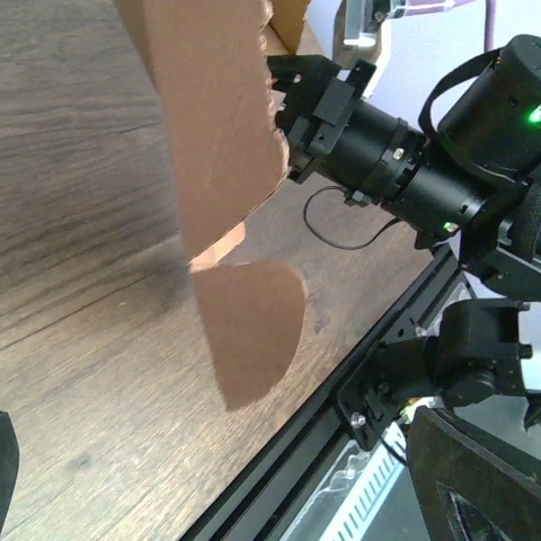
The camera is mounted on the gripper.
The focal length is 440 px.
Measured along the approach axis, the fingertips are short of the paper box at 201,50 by 2.7 inches.
